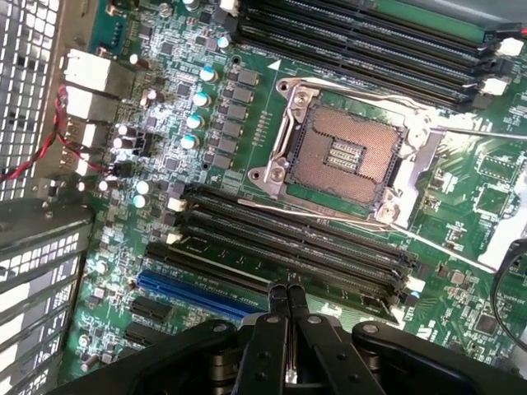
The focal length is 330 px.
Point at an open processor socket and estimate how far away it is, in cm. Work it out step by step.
Location: (345, 157)
Edges: (279, 129), (421, 173)
Span in pixels = sqrt((421 - 279)^2 + (173 - 129)^2) = 149 px
Physical span ≈ 8.5 cm
Distance from the camera = focal length * physical span / span in pixels = 330 * 8.5 / 149 = 18.8 cm
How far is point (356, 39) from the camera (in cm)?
18.3
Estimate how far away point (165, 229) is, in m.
0.214
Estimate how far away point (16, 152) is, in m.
0.164
